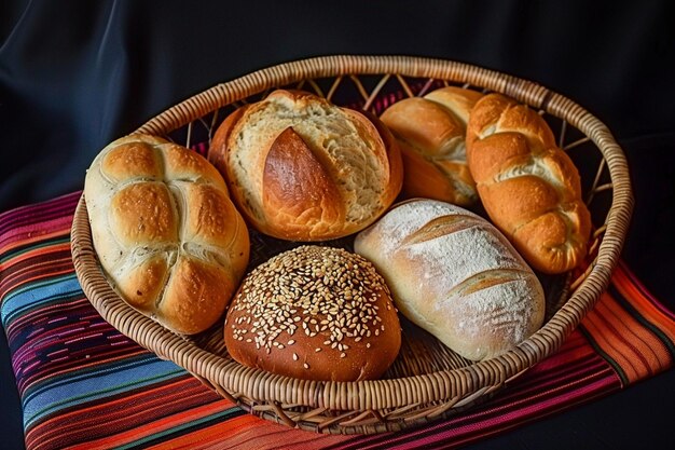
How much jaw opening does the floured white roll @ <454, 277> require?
8.3 cm
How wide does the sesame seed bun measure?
11.1 cm
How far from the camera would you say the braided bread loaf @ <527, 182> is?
84.4 cm
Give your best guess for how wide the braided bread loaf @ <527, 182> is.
7.0 cm
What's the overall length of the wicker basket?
36.5 cm
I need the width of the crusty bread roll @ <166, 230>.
9.6 cm
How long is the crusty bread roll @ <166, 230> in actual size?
13.8 cm
